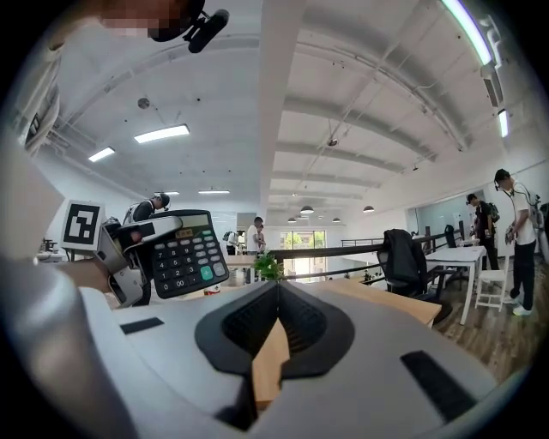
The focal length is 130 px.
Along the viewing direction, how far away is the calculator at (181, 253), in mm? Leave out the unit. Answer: 181
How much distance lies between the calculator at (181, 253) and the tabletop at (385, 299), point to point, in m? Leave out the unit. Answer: 0.899
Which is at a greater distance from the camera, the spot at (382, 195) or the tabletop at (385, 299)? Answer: spot at (382, 195)
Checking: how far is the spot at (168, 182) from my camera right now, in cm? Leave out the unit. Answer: 507.5
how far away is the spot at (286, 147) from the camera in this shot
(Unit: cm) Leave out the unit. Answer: 349.2
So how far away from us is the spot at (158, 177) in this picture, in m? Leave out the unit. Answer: 4.524
